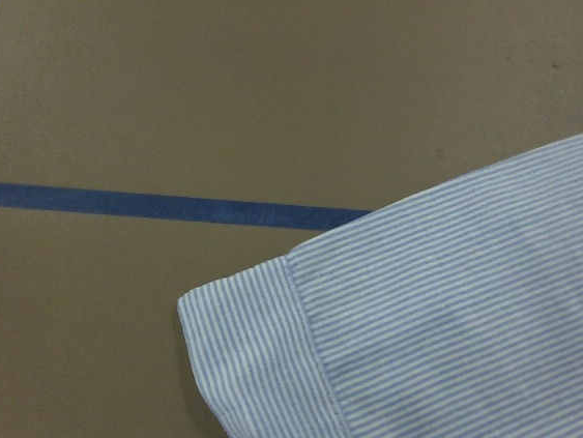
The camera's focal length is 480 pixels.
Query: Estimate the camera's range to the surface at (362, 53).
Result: roughly 220 mm
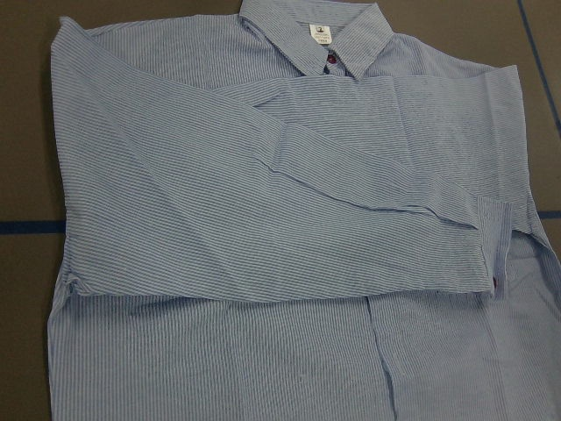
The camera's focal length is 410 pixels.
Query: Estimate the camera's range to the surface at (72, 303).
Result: roughly 300 mm
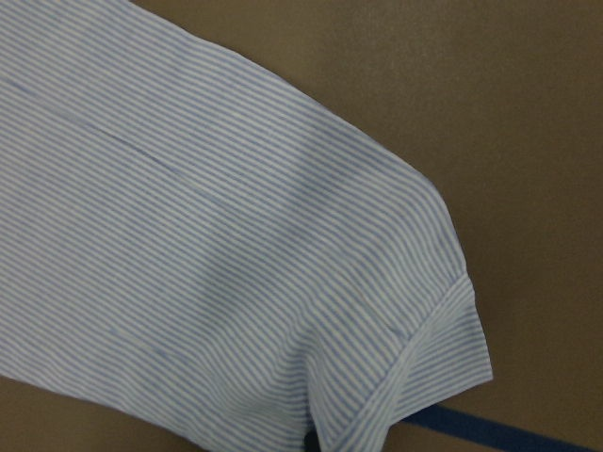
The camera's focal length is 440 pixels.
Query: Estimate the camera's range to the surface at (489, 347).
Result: roughly 163 mm
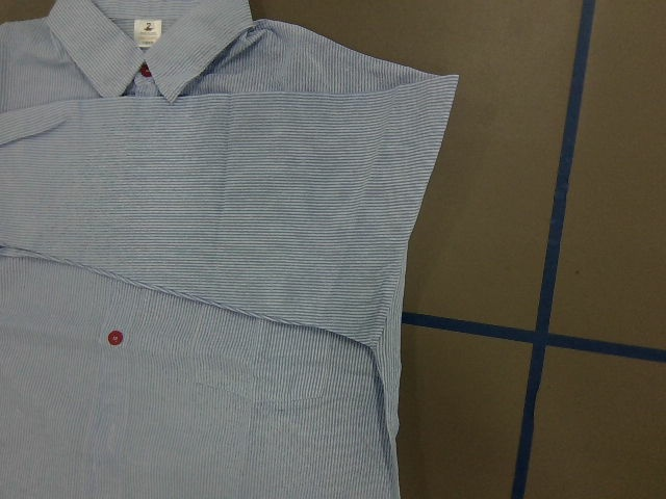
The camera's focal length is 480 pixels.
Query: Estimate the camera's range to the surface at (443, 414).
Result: roughly 393 mm
